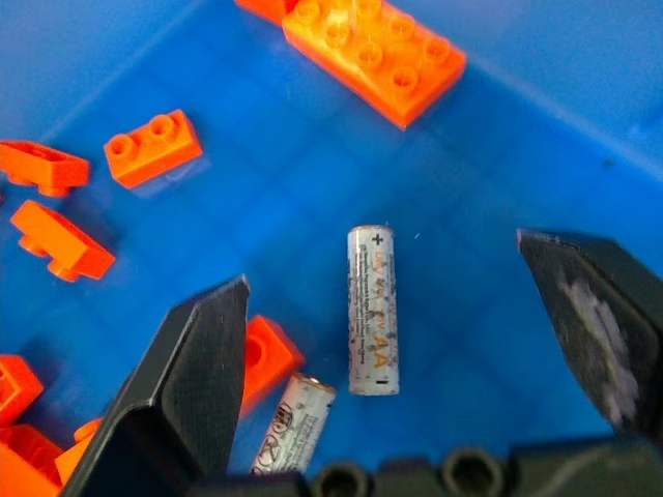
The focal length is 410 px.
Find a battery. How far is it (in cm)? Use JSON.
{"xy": [371, 276], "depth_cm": 12.1}
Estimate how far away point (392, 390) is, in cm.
11.4
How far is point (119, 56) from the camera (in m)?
0.171
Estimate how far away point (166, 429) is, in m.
0.064
